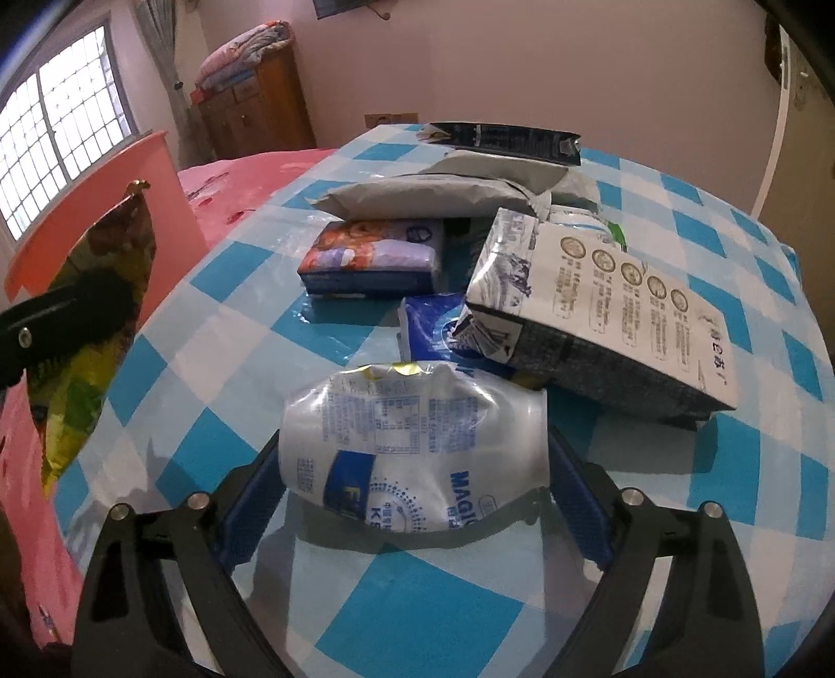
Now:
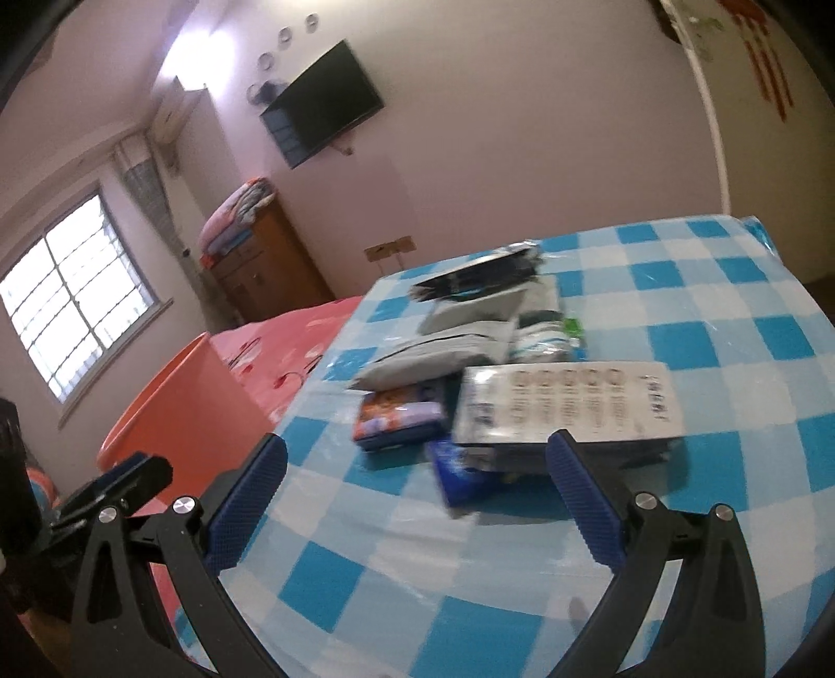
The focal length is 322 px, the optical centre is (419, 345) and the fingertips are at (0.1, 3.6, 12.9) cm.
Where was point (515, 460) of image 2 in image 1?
[548, 357]
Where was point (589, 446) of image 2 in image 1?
[652, 374]
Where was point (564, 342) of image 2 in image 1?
[612, 238]
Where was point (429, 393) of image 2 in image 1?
[422, 234]
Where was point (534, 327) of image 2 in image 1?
[574, 209]
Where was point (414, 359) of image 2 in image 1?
[416, 182]
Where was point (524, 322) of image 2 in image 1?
[560, 201]
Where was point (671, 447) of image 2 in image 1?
[709, 418]
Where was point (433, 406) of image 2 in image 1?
[424, 250]
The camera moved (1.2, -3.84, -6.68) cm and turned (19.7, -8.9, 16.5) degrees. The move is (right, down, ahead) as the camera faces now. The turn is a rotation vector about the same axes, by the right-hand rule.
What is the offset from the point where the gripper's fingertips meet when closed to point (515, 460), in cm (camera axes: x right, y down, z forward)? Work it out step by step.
Match in image 1: (548, 357)
Lens distortion: small
With the camera's turn undone = (548, 357) rotated by (-19.7, 8.9, -16.5) degrees = (635, 426)
Shift in x = 635 − 515 = 120 px
Pixels from centre = 635 − 419 = 216 px
Depth = (focal length × move right − pixels from centre × move ahead) / shift = (322 × 1.2 − 216 × (-6.68)) / 120 = (386.4 − (-1442.88)) / 120 = 1829.28 / 120 = 15.2 cm
Right of the camera ≈ 4.9 cm
Down from the camera ≈ 5.9 cm
Offset = (right, down, depth) − fingertips = (4.9, 5.9, 15.2) − (0.1, 3.6, 12.9) = (4.8, 2.3, 2.3) cm
Is that point where the fingertips would close? no
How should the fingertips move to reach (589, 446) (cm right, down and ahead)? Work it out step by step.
Match in image 1: (652, 374)
Lens distortion: noticeable, but triangulation still works here
With the camera's turn undone = (652, 374) rotated by (-19.7, 8.9, -16.5) degrees = (773, 412)
Shift in x = 773 − 589 = 184 px
Pixels from centre = 773 − 419 = 354 px
Depth = (focal length × move right − pixels from centre × move ahead) / shift = (322 × 1.2 − 354 × (-6.68)) / 184 = (386.4 − (-2364.72)) / 184 = 2751.12 / 184 = 15.0 cm
Right of the camera ≈ 9.2 cm
Down from the camera ≈ 5.4 cm
Offset = (right, down, depth) − fingertips = (9.2, 5.4, 15.0) − (0.1, 3.6, 12.9) = (9.1, 1.8, 2.1) cm
Is that point where the fingertips would close? no
